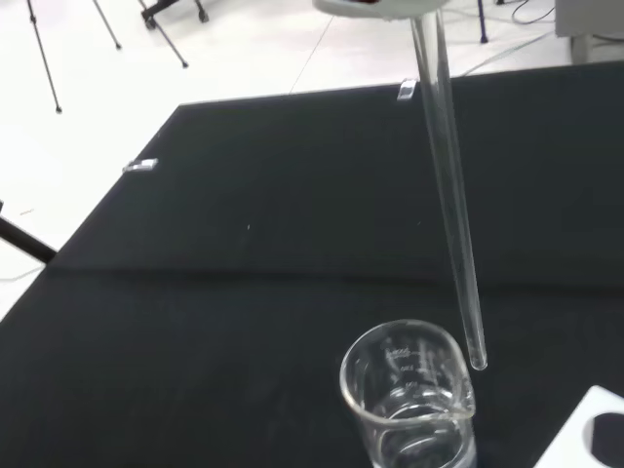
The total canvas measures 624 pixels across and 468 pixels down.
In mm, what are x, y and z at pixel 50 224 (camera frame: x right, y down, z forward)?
(-967, -37, 2196)

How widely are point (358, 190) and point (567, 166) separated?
0.201 meters

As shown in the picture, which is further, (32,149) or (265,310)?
(32,149)

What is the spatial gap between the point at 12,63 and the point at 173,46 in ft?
3.890

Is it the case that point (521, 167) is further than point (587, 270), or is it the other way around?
point (521, 167)

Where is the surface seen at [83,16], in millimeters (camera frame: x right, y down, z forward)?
(-1553, -1472, 4036)

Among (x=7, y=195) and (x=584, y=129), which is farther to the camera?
(x=7, y=195)

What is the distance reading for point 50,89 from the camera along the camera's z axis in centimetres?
319.7

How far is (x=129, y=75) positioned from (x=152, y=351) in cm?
282.5

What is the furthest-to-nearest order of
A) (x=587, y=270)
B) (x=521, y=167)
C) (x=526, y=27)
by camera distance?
(x=526, y=27), (x=521, y=167), (x=587, y=270)

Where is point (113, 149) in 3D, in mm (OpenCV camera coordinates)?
(-840, -357, 2503)

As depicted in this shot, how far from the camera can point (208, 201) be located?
0.678m

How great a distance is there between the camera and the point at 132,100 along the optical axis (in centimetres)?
283.0

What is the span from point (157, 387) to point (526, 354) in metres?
0.289

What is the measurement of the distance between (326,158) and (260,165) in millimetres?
81

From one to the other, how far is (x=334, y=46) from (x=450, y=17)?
517 millimetres

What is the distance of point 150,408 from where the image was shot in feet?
1.564

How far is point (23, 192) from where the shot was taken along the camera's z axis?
2.429m

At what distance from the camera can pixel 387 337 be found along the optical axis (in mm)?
353

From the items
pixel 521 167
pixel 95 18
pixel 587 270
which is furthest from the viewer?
pixel 95 18

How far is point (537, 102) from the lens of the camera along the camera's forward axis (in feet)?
2.145

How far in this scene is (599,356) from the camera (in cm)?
41.0

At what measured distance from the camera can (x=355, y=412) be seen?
0.315 m
